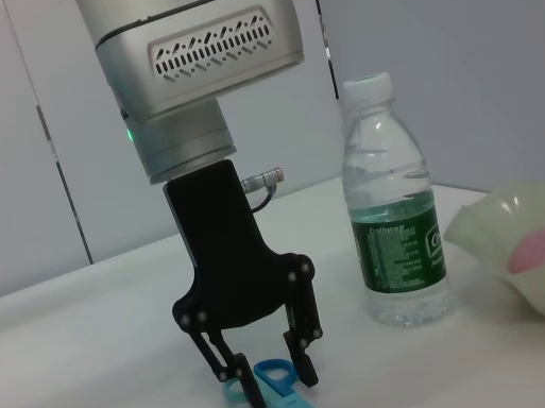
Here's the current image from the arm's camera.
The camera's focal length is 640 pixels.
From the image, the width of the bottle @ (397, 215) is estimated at 5.7 cm.
